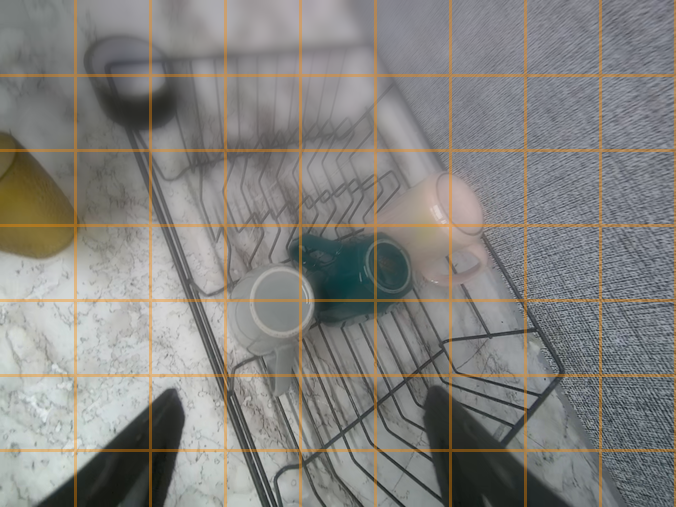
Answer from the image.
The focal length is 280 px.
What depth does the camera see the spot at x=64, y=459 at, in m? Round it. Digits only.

0.22

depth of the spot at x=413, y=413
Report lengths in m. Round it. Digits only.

0.39

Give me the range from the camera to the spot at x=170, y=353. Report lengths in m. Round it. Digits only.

0.28

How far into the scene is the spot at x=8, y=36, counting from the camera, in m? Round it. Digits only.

0.29

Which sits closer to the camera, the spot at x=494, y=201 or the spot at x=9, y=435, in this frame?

spot at x=9, y=435

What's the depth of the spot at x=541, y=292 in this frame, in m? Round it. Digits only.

0.50

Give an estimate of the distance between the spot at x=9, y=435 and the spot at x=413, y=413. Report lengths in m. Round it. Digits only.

0.42

